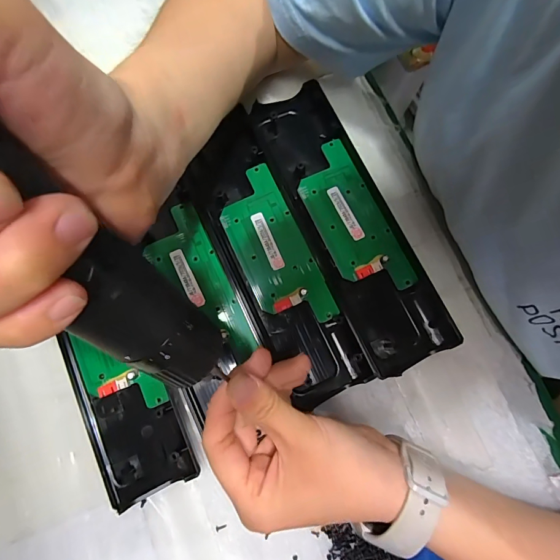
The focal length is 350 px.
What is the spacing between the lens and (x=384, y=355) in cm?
27.3

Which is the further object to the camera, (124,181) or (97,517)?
(97,517)

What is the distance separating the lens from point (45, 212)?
0.268 feet

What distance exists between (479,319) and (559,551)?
0.15 meters

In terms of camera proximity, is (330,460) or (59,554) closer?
(330,460)

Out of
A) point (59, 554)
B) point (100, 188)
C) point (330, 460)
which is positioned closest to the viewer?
point (100, 188)

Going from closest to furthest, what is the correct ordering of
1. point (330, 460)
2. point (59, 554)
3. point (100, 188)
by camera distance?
point (100, 188) → point (330, 460) → point (59, 554)

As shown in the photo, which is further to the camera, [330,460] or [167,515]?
[167,515]

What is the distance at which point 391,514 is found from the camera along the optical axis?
0.592ft

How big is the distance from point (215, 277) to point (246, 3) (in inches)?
7.46

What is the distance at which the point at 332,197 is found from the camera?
0.943 ft

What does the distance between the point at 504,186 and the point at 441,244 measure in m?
0.09

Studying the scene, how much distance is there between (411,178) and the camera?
1.006 ft

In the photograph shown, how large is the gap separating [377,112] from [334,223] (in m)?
0.13

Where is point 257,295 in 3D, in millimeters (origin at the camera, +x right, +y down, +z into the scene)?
(-18, 12, 271)

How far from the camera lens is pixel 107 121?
0.336 ft

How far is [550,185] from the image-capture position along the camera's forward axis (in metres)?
0.19

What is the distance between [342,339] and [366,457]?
0.336 ft

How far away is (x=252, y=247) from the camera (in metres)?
0.28

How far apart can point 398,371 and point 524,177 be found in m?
0.15

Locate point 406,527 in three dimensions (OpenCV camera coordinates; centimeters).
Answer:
(6.6, 12.8, 18.0)

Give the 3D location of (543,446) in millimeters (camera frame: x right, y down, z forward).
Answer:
(205, 129, 269)

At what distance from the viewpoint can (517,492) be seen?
0.846 feet
